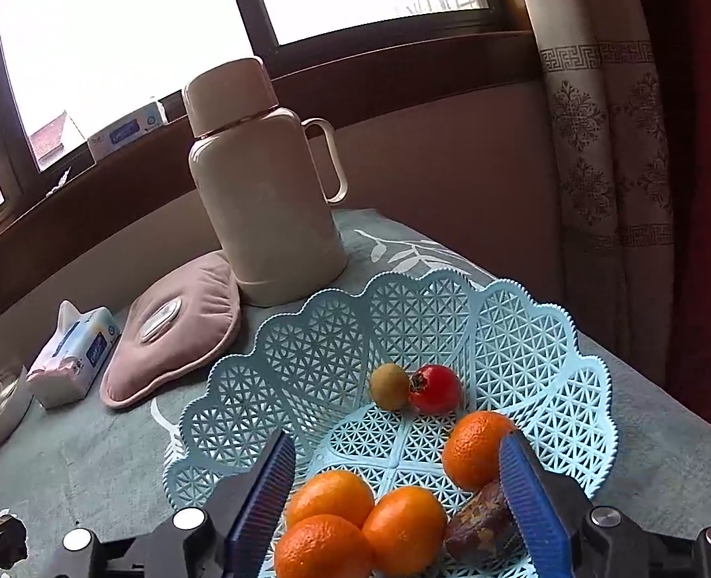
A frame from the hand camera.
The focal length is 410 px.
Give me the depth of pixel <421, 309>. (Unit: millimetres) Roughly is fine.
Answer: 258 mm.
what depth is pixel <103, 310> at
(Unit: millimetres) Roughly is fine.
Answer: 463 mm.
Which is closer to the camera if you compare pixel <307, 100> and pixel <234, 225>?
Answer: Pixel <234, 225>.
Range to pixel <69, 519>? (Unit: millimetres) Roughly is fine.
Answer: 229 mm.
